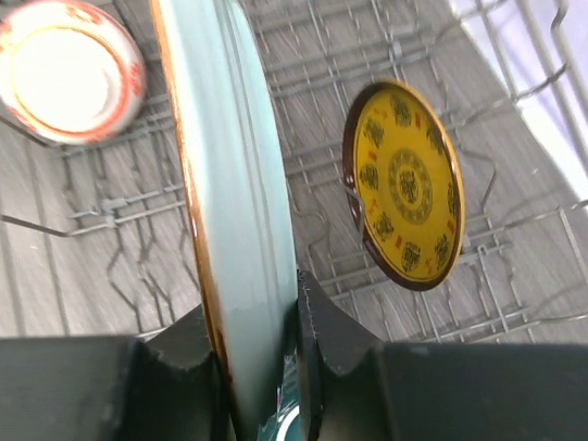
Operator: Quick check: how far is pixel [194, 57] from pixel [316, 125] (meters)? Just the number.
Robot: 0.321
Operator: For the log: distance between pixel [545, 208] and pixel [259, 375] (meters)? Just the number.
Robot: 0.384
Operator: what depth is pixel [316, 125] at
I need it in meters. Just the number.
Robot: 0.391
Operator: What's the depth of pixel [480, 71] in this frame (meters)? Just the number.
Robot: 0.408
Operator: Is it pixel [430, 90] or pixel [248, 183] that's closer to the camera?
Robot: pixel [248, 183]
